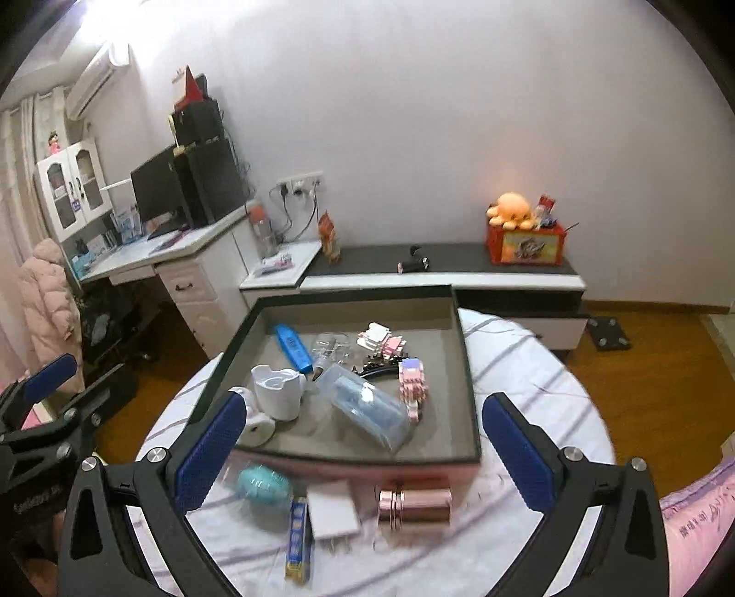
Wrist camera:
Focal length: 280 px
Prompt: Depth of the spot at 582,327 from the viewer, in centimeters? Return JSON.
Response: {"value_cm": 94.2}

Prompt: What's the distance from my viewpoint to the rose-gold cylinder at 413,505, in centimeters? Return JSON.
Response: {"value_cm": 17.1}

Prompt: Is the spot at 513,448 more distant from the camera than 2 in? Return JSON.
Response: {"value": true}

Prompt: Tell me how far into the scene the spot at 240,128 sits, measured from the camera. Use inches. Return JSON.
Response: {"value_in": 41.7}

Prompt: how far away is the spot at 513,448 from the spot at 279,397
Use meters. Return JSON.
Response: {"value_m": 0.233}

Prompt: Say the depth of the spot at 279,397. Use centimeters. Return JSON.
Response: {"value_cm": 26.6}

